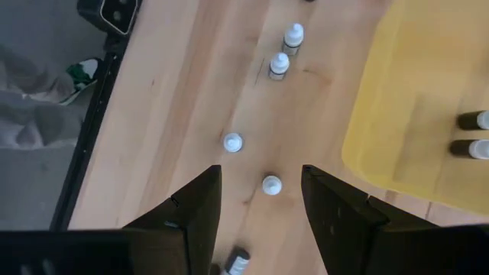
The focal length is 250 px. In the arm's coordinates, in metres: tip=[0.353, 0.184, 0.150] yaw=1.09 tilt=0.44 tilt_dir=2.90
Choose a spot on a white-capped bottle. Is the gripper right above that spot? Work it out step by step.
White-capped bottle: pixel (271, 184)
Spot straight below the gripper: (269, 164)
Error right in the picture ≈ 0.002 m
Error up in the picture ≈ -0.017 m
Picture right, in the arm's axes = (cos(yaw), sin(yaw)) = (cos(1.09), sin(1.09)) = (0.462, 0.887)
Picture up, in the arm's axes = (-sin(yaw), cos(yaw)) = (-0.887, 0.462)
Move = error right × picture right + error up × picture up = 0.002 × (0.462, 0.887) + (-0.017) × (-0.887, 0.462) = (0.016, -0.006) m
New position = tip + move = (0.353, 0.184) + (0.016, -0.006) = (0.369, 0.178) m
Distance to move = √(0.016² + (-0.006)²) = 0.017 m
Lined up (within 0.02 m)? 0.017 < 0.02, so yes
